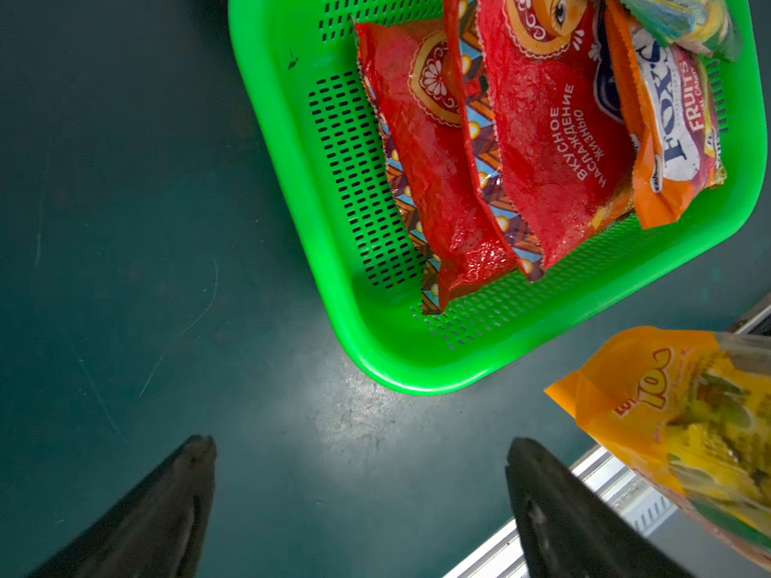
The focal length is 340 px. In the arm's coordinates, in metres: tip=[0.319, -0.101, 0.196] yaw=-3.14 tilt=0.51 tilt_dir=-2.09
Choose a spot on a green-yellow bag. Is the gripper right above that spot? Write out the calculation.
Green-yellow bag: pixel (667, 8)
Spot straight below the gripper: (300, 328)
Offset right in the picture: about 0.174 m
Offset up in the picture: about 0.173 m
Picture right, in the arm's axes = (cos(yaw), sin(yaw)) = (cos(-3.14), sin(-3.14)) = (-1.000, -0.002)
Picture up, in the arm's axes = (-sin(yaw), cos(yaw)) = (0.002, -1.000)
Move = offset right * picture right + offset up * picture up = 0.174 * (-1.000, -0.002) + 0.173 * (0.002, -1.000) = (-0.174, -0.173) m
Goal = tip + move = (0.319, -0.101) + (-0.174, -0.173) = (0.145, -0.274) m
Distance to move = sqrt((-0.174)^2 + (-0.173)^2) = 0.245 m
Lined up (within 0.02 m)? 0.245 >= 0.02, so no
